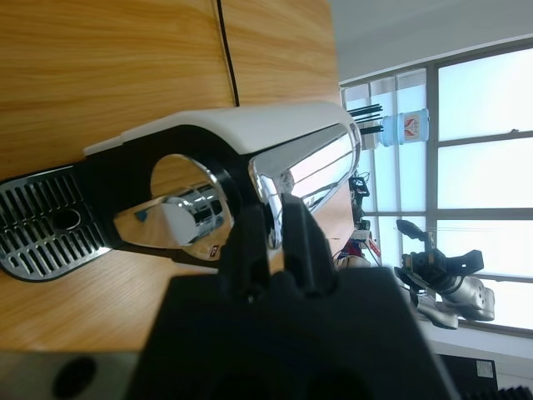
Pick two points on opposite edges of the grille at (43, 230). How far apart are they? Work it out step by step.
Actual size ≈ 8.3 cm
Edges: (19, 178), (64, 274)
Size in pixels = √((64 − 19)² + (274 − 178)²) = 106 px
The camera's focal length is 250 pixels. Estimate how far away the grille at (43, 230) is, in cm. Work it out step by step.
Distance from the camera = focal length × actual size ÷ size in pixels = 250 × 8.3 ÷ 106 = 19.6 cm
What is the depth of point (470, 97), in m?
2.086
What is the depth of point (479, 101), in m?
2.069
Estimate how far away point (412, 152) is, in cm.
245.0
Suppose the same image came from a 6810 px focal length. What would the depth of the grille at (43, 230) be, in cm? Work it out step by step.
Distance from the camera = focal length × actual size ÷ size in pixels = 6810 × 8.3 ÷ 106 = 533.2 cm
